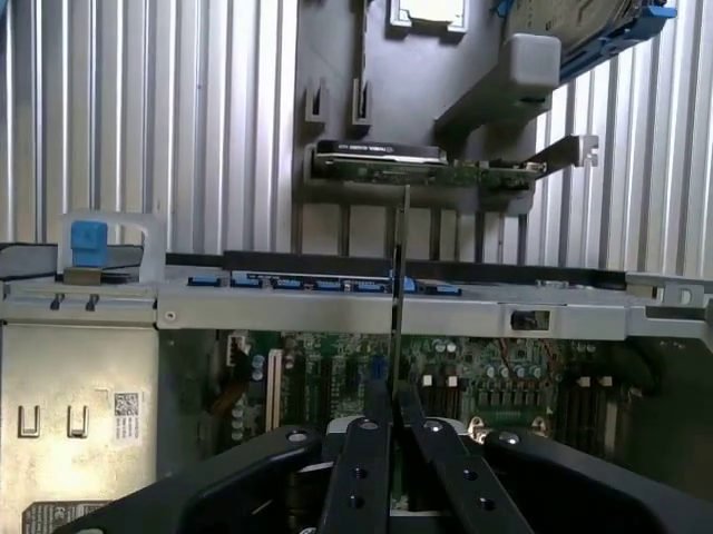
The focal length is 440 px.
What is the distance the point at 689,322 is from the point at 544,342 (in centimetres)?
14.3

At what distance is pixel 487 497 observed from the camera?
0.251 feet

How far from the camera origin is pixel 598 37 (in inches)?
9.95

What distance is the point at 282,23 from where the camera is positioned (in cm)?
35.6

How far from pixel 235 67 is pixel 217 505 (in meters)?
0.350

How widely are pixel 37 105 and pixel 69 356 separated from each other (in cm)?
25.1

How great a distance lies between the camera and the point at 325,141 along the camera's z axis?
294mm

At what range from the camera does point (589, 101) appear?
396 mm

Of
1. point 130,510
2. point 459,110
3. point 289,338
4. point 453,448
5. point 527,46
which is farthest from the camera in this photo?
point 289,338

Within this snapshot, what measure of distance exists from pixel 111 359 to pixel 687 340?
362mm

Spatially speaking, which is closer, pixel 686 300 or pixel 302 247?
pixel 686 300

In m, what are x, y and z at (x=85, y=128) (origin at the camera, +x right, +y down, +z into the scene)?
(-0.212, -0.113, 0.341)

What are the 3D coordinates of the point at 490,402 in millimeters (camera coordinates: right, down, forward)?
(114, 110, 369)

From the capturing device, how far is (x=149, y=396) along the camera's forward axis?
19.9cm

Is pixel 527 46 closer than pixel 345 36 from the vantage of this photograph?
Yes

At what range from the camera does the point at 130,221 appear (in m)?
0.220

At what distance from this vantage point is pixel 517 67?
0.231 metres

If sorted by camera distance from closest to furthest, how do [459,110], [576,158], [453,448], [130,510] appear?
[130,510] → [453,448] → [576,158] → [459,110]

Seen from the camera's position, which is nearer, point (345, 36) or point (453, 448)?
point (453, 448)

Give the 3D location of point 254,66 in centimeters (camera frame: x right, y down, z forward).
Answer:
(-8.2, -16.8, 35.6)

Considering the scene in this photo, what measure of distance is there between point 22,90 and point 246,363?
10.79 inches

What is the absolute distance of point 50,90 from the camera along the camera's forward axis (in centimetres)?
33.6

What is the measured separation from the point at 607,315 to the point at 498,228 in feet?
0.600
